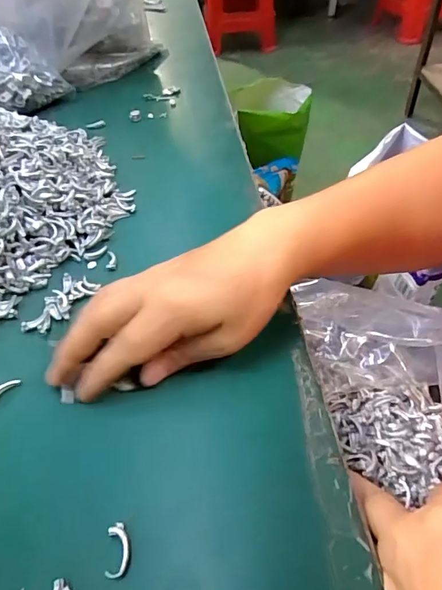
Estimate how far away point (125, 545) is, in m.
0.205
